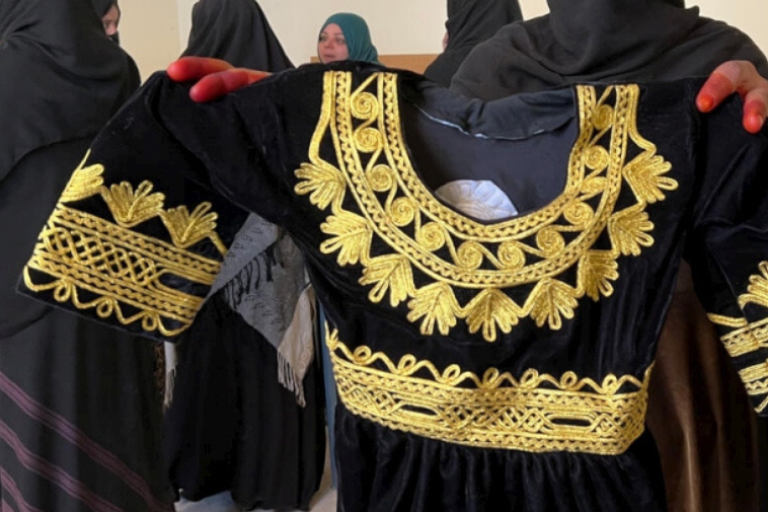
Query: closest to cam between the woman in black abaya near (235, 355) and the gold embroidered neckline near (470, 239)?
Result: the gold embroidered neckline
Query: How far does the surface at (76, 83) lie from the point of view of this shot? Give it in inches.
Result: 84.9 inches
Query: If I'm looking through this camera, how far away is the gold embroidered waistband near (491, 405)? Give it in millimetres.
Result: 1246 millimetres
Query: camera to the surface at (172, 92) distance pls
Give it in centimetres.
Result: 125.6 centimetres
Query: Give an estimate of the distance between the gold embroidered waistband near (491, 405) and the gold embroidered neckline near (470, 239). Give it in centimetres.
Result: 19.4 centimetres
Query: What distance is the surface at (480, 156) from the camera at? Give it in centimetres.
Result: 127.3 centimetres
